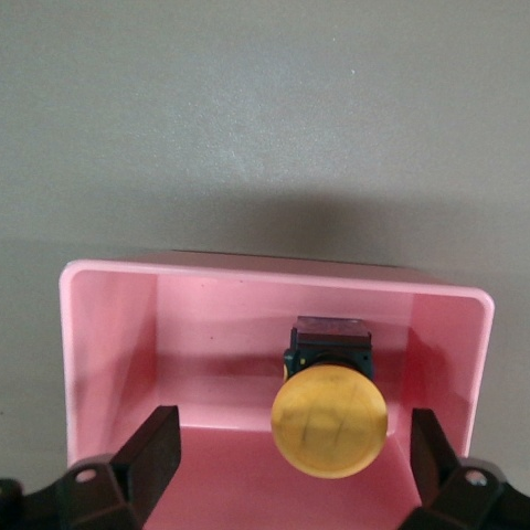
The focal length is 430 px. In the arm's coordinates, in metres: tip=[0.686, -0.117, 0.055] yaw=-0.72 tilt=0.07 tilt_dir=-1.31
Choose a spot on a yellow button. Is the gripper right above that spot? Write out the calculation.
Yellow button: at (328, 414)
Spot straight below the gripper: (299, 422)
Error right in the picture ≈ 0.009 m
Error up in the picture ≈ 0.015 m
Picture right, in the arm's axes = (cos(yaw), sin(yaw)) = (cos(-0.72), sin(-0.72)) = (0.752, -0.659)
Picture up, in the arm's axes = (-sin(yaw), cos(yaw)) = (0.659, 0.752)
Move = error right × picture right + error up × picture up = 0.009 × (0.752, -0.659) + 0.015 × (0.659, 0.752) = (0.017, 0.005) m
New position = tip + move = (0.686, -0.117) + (0.017, 0.005) = (0.703, -0.112) m
Length of the move = √(0.017² + 0.005²) = 0.018 m
Lined up (within 0.02 m)? 0.018 < 0.02, so yes
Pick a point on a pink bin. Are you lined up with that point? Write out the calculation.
Pink bin: at (186, 330)
Spot straight below the gripper: (299, 422)
Error right in the picture ≈ -0.055 m
Error up in the picture ≈ 0.021 m
Picture right, in the arm's axes = (cos(yaw), sin(yaw)) = (cos(-0.72), sin(-0.72)) = (0.752, -0.659)
Picture up, in the arm's axes = (-sin(yaw), cos(yaw)) = (0.659, 0.752)
Move = error right × picture right + error up × picture up = -0.055 × (0.752, -0.659) + 0.021 × (0.659, 0.752) = (-0.028, 0.052) m
New position = tip + move = (0.686, -0.117) + (-0.028, 0.052) = (0.658, -0.065) m
Length of the move = √((-0.028)² + 0.052²) = 0.059 m
Lined up (within 0.02 m)? 0.059 ≥ 0.02, so no
